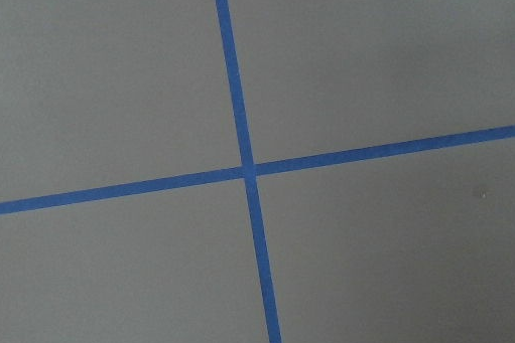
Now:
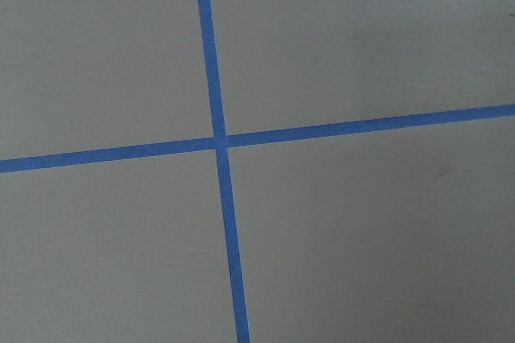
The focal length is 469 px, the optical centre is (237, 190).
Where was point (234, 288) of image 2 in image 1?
[267, 315]
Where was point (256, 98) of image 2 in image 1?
[283, 126]
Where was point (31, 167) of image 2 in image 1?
[70, 202]
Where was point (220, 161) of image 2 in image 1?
[249, 189]
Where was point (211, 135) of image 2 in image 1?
[239, 164]
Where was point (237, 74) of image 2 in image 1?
[263, 104]
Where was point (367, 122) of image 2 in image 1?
[396, 145]
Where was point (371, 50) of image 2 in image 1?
[398, 72]
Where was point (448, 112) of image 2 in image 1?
[482, 131]
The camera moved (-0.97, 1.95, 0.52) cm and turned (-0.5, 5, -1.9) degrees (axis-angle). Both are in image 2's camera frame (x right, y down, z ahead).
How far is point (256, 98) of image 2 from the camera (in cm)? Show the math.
In image 1: (283, 126)
Lens distortion: small
Without the rotation = (283, 126) rotated by (0.5, -5, 1.9) degrees = (244, 123)
Disparity in y = 123 - 98 = 25 px
Pixels from centre = 123 - 190 = -67 px
Depth = (focal length * move down - pixels from centre * move ahead) / disparity = (469 * 1.95 - (-67) * 0.52) / 25 = (914.55 - (-34.84)) / 25 = 949.39 / 25 = 38.0 cm
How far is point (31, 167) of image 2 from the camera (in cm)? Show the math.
In image 1: (70, 202)
Lens distortion: small
Without the rotation = (70, 202) rotated by (0.5, -5, 1.9) degrees = (22, 192)
Disparity in y = 192 - 167 = 25 px
Pixels from centre = 192 - 190 = 2 px
Depth = (focal length * move down - pixels from centre * move ahead) / disparity = (469 * 1.95 - 2 * 0.52) / 25 = (914.55 - 1.04) / 25 = 913.51 / 25 = 36.5 cm
